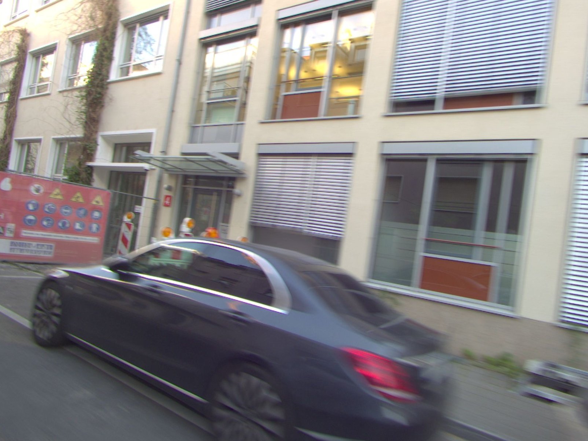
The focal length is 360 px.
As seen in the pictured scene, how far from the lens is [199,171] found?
10.1 metres

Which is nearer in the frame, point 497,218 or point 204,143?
point 204,143

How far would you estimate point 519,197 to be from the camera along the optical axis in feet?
33.5

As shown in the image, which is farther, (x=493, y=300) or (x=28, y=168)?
(x=28, y=168)

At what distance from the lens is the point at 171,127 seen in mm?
10723

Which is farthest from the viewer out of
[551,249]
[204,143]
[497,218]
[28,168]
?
[28,168]

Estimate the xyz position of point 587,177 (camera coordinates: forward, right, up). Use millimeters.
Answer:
(5128, 4315, 610)

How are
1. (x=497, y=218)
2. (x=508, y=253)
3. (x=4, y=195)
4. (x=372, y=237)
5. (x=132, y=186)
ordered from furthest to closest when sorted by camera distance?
(x=132, y=186)
(x=497, y=218)
(x=4, y=195)
(x=372, y=237)
(x=508, y=253)

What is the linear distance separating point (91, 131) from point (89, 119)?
0.37m

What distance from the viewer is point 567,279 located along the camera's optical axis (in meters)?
5.12

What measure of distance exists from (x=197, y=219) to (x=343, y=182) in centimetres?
448

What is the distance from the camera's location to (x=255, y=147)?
873cm

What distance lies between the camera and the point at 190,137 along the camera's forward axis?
10.5 meters

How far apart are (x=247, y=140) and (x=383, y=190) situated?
3.67 m

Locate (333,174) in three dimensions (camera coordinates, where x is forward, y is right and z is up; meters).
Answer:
(7.54, 0.82, 0.92)

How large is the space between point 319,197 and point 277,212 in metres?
1.13

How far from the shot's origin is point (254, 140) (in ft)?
29.0

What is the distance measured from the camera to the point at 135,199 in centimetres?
1001

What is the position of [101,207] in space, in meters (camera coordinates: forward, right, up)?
(9.03, -4.63, 0.29)

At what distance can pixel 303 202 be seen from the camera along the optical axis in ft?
25.9

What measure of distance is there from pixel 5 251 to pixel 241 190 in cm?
509

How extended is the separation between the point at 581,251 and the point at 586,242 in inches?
6.4

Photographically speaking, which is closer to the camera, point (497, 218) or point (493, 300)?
point (493, 300)
